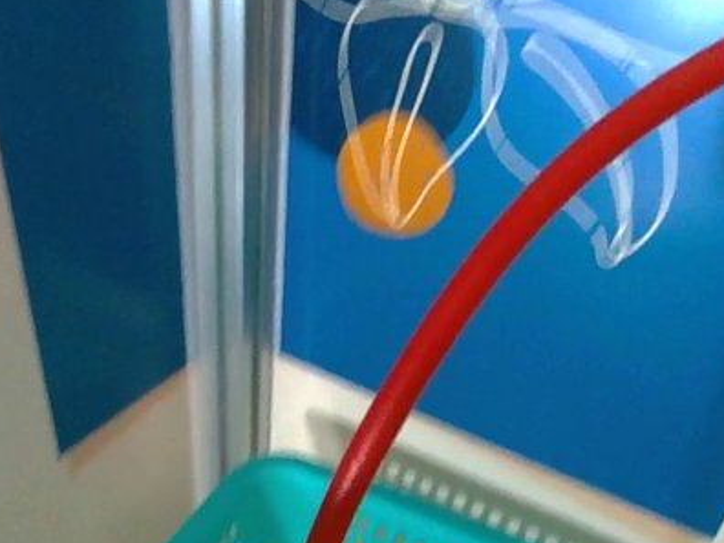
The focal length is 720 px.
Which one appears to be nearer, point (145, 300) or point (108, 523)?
point (145, 300)

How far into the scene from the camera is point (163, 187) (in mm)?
357

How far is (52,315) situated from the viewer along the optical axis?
0.315 m

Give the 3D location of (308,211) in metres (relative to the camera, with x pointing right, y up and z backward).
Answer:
(-0.030, 0.032, -0.388)

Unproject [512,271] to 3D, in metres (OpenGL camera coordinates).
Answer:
(0.070, -0.001, -0.345)

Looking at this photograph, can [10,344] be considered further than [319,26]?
No

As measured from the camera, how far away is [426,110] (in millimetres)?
333

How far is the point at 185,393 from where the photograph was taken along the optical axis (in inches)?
16.95

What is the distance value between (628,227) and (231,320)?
0.219 m

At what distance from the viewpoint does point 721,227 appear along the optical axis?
29.3cm

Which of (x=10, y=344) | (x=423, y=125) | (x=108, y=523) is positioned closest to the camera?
(x=10, y=344)

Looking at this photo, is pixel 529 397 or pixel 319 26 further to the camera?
pixel 529 397

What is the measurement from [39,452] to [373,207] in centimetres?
20.5

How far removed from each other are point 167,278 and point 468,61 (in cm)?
18.8

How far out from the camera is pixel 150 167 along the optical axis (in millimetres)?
345

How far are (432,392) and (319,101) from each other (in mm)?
165

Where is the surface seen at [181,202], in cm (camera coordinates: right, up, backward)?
(-9.4, 3.6, -37.1)

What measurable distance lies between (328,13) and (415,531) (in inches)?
10.19

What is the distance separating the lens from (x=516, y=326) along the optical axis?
35.4cm

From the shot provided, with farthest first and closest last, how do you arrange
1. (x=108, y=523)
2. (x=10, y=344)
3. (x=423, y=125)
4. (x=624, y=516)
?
(x=108, y=523) > (x=624, y=516) > (x=423, y=125) > (x=10, y=344)

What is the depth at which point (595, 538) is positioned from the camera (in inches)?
14.90

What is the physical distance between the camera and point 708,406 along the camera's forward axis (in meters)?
0.323
